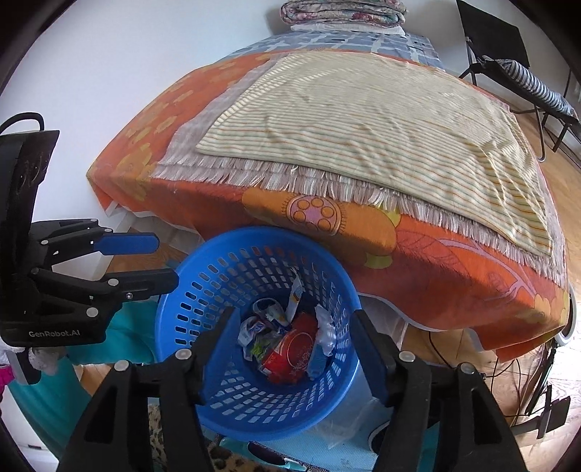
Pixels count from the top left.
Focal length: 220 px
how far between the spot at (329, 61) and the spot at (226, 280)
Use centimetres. 51.3 centimetres.
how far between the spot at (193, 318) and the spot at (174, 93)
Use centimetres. 71.6 centimetres.
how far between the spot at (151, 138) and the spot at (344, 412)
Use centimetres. 70.9 centimetres.
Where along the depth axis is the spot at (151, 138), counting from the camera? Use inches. 15.1 inches.
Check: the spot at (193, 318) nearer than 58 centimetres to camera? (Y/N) Y.
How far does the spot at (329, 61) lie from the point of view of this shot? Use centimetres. 36.3 centimetres.
